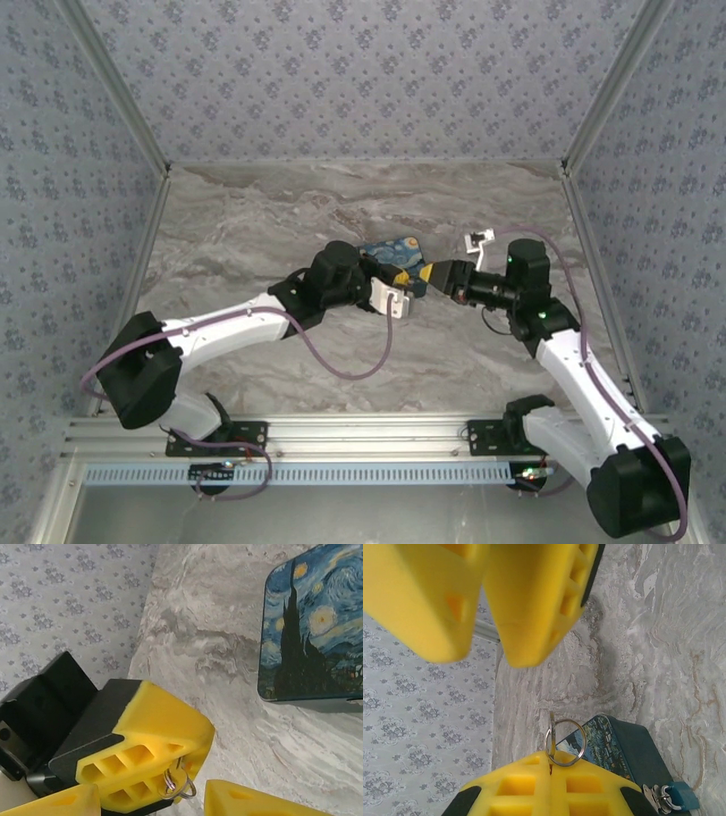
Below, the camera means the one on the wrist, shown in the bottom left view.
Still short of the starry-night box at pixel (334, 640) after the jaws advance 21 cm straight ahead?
no

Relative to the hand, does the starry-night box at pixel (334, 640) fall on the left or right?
right

